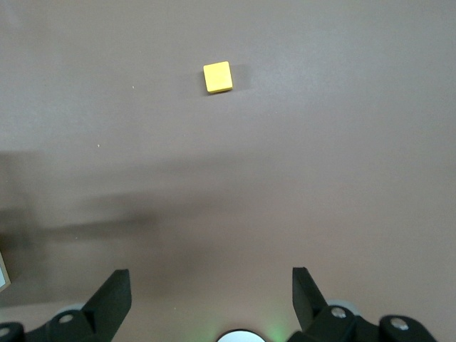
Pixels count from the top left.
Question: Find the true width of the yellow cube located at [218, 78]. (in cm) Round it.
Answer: 5 cm

